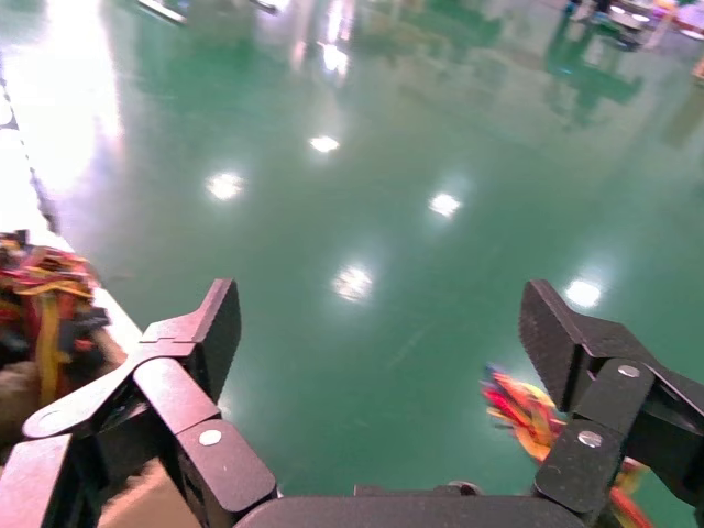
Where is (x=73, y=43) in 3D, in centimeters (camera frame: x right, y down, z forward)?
(-154.1, -121.8, 262.7)

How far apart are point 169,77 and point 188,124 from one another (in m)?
0.502

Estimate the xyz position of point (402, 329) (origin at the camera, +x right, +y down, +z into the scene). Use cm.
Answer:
(16.8, 22.1, 161.8)

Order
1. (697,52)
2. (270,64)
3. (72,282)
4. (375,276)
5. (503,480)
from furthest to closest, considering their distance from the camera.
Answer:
(697,52)
(270,64)
(375,276)
(503,480)
(72,282)

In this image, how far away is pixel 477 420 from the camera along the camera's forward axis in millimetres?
1428

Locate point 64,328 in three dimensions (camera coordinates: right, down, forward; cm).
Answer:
(-21.9, 4.9, 36.1)

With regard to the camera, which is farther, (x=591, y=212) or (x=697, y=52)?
(x=697, y=52)

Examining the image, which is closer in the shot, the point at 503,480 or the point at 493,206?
the point at 503,480

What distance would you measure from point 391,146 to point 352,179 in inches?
16.29

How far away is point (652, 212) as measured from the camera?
2533 millimetres

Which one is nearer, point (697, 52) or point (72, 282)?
point (72, 282)

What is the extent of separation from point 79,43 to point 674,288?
3258 millimetres

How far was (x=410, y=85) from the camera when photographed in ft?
10.269

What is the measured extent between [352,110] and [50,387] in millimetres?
2538

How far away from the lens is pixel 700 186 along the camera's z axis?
2886 millimetres

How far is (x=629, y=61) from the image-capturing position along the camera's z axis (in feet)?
14.842

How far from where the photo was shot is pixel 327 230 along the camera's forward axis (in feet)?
6.251

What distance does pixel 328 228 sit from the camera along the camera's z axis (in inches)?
75.40

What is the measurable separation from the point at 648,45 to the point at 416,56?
321.2cm

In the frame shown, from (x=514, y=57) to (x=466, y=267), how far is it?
283.7 cm

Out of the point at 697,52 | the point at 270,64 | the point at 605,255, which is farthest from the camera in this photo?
the point at 697,52

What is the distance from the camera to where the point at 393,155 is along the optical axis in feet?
7.977

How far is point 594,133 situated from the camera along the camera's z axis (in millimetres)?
3165
